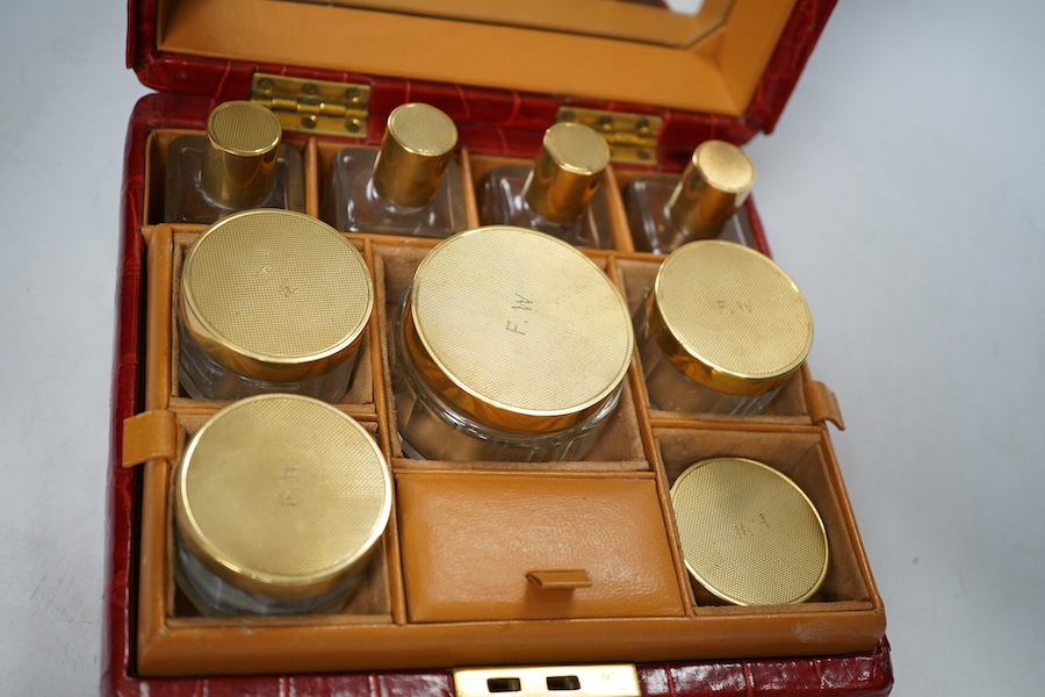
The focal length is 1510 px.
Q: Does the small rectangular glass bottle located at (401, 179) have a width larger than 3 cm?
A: Yep.
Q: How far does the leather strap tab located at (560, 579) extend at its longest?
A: 1.8 cm.
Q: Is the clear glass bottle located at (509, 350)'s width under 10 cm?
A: Yep.
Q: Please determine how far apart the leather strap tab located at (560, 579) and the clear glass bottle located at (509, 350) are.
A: 7.1 cm.
